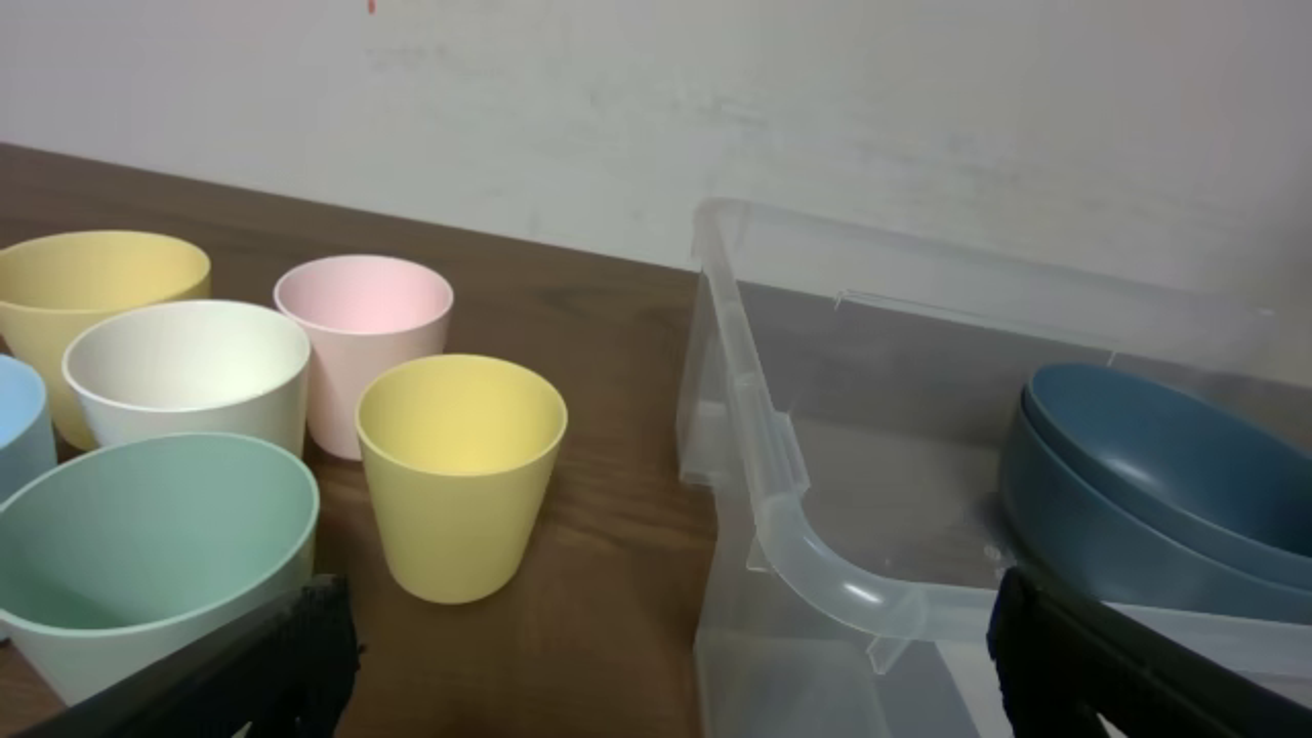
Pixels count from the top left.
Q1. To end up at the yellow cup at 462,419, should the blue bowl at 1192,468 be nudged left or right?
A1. left

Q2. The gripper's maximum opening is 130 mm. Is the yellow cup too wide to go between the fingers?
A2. no

